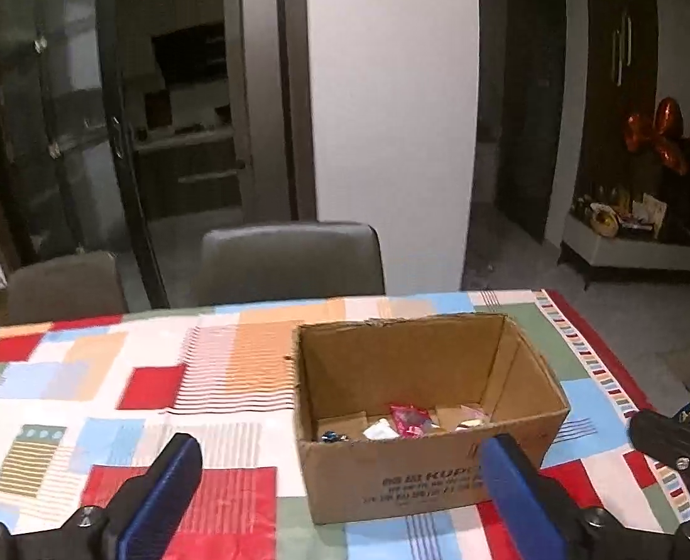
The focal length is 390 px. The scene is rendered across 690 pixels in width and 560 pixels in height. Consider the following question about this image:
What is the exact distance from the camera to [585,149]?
6.785 feet

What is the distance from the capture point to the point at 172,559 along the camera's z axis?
11.27 inches

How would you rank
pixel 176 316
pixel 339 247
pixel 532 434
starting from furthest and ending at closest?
pixel 339 247, pixel 176 316, pixel 532 434

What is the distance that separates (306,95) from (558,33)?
2.146 m

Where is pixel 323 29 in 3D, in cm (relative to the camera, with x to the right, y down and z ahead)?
(-6.8, -84.3, 109.4)

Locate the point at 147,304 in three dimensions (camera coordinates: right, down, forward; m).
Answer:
(-0.949, 0.093, 1.692)

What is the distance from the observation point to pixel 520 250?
2630mm

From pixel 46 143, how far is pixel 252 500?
1.693 metres

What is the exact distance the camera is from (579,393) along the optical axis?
476mm

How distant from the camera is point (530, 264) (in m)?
2.420

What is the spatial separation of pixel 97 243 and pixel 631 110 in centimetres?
318.3

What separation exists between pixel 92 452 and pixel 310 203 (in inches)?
45.14

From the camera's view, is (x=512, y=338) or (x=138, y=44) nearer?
(x=512, y=338)

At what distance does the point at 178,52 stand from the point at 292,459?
357.3cm

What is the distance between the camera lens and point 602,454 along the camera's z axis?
1.236 ft

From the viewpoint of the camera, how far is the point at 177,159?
10.010ft

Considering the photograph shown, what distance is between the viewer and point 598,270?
224.4 centimetres

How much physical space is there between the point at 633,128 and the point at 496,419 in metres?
2.542

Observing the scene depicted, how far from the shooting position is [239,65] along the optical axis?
134.1cm

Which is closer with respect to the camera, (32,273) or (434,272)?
(32,273)

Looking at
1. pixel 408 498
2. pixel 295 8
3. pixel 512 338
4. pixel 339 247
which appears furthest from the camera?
pixel 295 8

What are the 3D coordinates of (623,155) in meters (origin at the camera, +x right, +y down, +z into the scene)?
(1.870, -0.921, 2.030)

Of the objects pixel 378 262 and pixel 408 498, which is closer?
pixel 408 498
